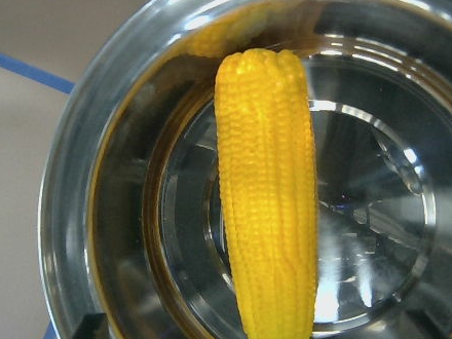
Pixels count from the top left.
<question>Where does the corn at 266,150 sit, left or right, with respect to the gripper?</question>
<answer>right</answer>
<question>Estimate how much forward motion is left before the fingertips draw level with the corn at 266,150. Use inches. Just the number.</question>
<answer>3.2</answer>
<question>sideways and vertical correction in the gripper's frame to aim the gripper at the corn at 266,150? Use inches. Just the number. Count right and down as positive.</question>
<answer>[0.5, -2.0]</answer>
